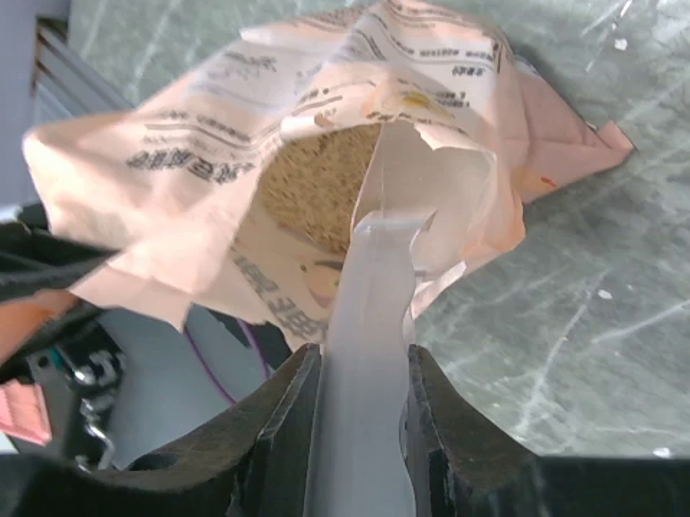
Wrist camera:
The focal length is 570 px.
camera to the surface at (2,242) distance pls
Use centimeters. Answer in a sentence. The range from the camera to the surface at (2,242) is 25.7 cm.
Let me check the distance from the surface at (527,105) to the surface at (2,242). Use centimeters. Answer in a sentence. The surface at (2,242) lies at a distance from the surface at (527,105) of about 26.3 cm.
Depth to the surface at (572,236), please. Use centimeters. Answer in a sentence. The estimated depth of the surface at (572,236) from the camera is 34.0 cm.
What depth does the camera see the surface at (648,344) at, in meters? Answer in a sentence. Along the camera's viewing axis, the surface at (648,344) is 0.325 m out.
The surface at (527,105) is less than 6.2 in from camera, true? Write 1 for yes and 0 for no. 0
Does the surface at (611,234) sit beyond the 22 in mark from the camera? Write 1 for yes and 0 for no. 0
